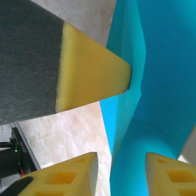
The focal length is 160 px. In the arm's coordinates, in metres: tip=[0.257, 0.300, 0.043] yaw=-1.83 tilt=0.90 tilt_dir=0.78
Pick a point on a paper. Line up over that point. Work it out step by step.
Paper: pixel (186, 61)
Going straight down, the gripper lands at: (149, 149)
Gap right in the picture ≈ 0.024 m
Gap up in the picture ≈ 0.057 m
Picture right, in the arm's axes = (cos(yaw), sin(yaw)) = (cos(-1.83), sin(-1.83)) = (-0.256, -0.967)
Picture up, in the arm's axes = (-sin(yaw), cos(yaw)) = (0.967, -0.256)
Move = gap right * picture right + gap up * picture up = 0.024 * (-0.256, -0.967) + 0.057 * (0.967, -0.256) = (0.049, -0.038) m
Goal = tip + move = (0.257, 0.300) + (0.049, -0.038) = (0.306, 0.262) m
Distance to move = sqrt(0.049^2 + (-0.038)^2) = 0.062 m
Lined up before moving (within 0.02 m)? 0.062 >= 0.02, so no
